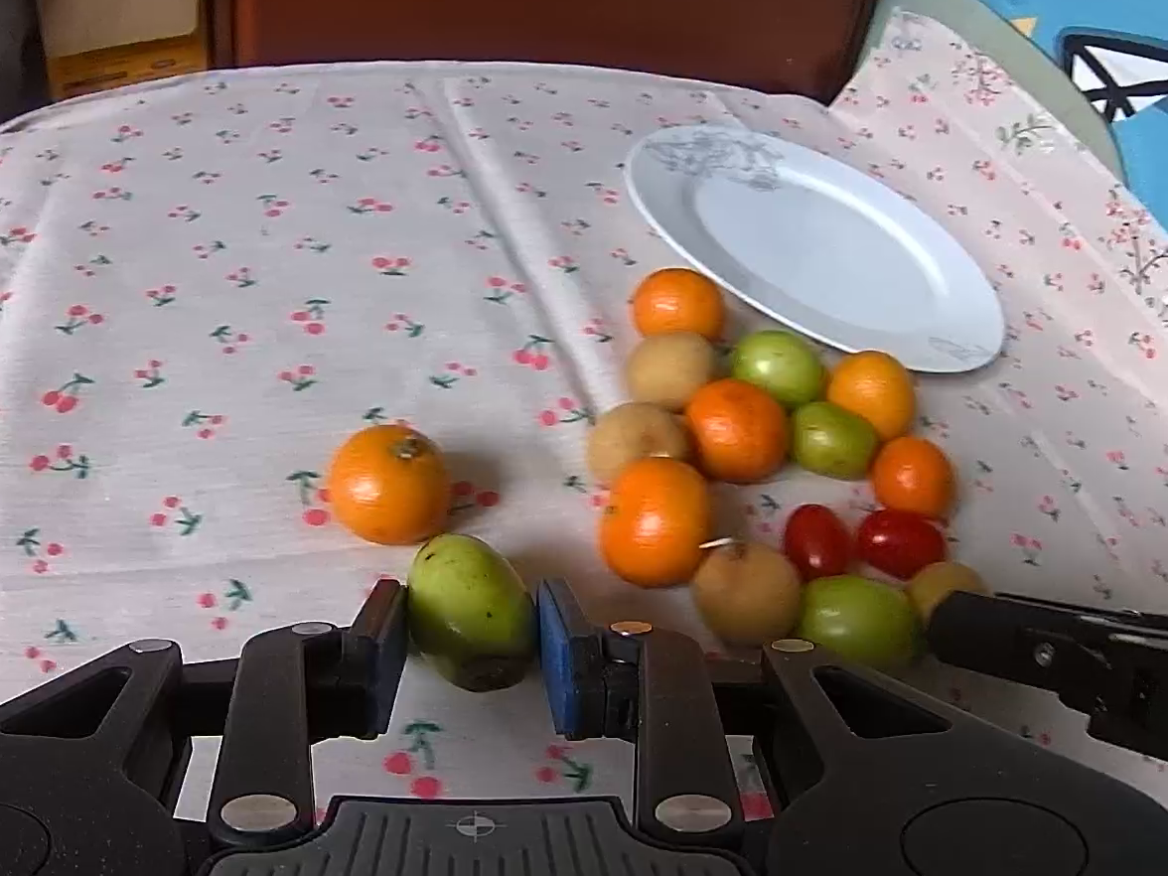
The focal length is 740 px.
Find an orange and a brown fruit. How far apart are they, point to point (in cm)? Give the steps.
Orange: at (385, 478), depth ~ 17.5 cm
Brown fruit: at (628, 433), depth ~ 19.9 cm
Difference in the image plane ~ 6.4 cm
Depth difference = 19.9 - 17.5 = 2.4 cm
Straight-line distance = sqrt(difference in the image plane**2 + depth difference**2) = sqrt(6.4**2 + 2.4**2) = 6.8 cm
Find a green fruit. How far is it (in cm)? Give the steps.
Position in the image: (474, 622)
Edges: (470, 537), (473, 691)
Span in the image = sqrt((473 - 470)**2 + (691 - 537)**2) = 154 px
Physical span ~ 3.1 cm
Depth = focal length * physical span / span in the image = 740 * 3.1 / 154 = 14.9 cm
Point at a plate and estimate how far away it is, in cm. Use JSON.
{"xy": [810, 240], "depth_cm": 33.0}
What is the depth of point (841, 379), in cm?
22.8
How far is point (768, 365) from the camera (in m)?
0.23
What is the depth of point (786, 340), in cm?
23.1
